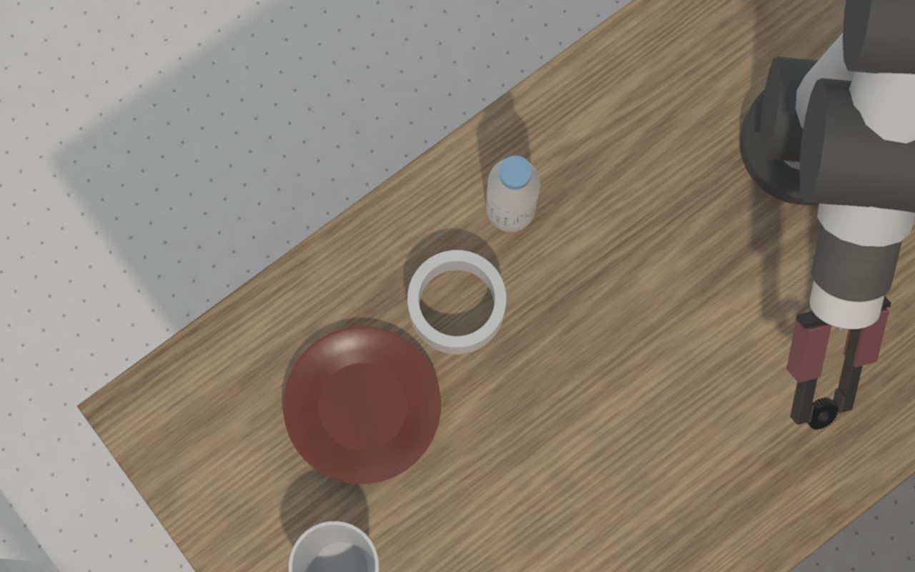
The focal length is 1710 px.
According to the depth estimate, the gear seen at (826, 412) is 5 ft from the camera.
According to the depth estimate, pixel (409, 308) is 6 ft from the camera.
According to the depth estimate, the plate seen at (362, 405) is 6 ft from the camera.
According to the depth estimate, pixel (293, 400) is 6 ft from the camera.
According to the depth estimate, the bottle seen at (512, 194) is 5 ft from the camera.
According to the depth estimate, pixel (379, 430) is 6 ft from the camera.
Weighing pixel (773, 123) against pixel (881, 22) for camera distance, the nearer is pixel (881, 22).
